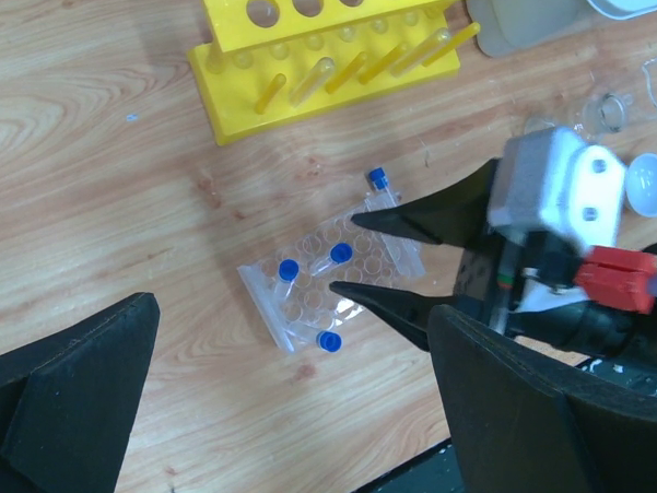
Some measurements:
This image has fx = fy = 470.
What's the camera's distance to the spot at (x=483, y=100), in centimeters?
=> Roughly 46.3 centimeters.
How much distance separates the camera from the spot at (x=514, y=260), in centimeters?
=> Maybe 22.8 centimeters.
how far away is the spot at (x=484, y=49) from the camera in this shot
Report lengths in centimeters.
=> 45.3 centimeters from the camera.
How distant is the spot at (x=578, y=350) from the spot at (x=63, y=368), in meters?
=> About 0.251 meters.
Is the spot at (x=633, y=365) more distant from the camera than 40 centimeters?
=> No.
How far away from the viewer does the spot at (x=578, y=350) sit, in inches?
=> The spot at (x=578, y=350) sits about 10.1 inches away.
